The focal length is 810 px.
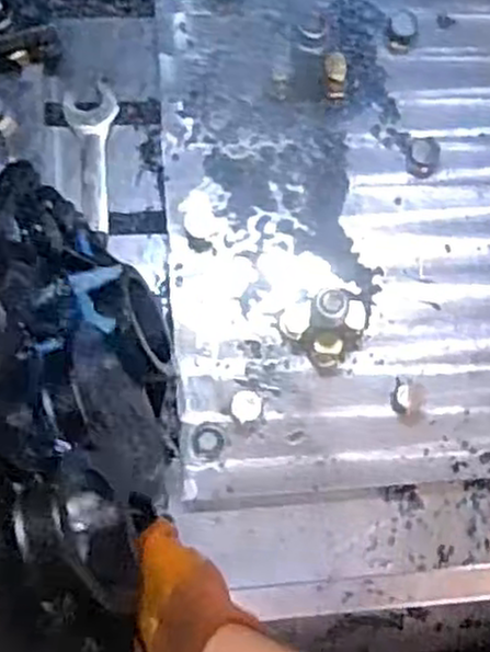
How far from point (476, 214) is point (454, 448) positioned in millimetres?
213

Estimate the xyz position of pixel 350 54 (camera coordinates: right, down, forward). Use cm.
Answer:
(9.7, -23.9, 74.1)

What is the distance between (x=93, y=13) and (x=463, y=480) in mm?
529

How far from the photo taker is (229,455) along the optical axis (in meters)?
0.688

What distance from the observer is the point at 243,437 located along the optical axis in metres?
0.691

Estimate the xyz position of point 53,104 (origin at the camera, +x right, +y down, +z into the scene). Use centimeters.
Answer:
(-16.1, -18.9, 76.2)

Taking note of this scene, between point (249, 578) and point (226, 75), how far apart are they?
0.445 m

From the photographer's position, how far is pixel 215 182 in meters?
0.731

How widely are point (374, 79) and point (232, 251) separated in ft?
0.661

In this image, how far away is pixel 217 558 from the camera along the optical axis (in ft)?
2.296

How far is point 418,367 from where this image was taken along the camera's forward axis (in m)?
0.705

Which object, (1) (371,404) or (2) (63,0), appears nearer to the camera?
(1) (371,404)

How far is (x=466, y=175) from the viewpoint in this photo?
0.729 metres

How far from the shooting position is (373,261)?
0.717 meters

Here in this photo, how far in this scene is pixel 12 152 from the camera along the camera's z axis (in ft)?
2.408

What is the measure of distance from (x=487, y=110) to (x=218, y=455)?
394 millimetres

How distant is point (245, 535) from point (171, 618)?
0.264 meters

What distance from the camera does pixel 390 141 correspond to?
2.405ft

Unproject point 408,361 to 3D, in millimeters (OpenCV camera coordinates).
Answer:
(146, 32, 705)
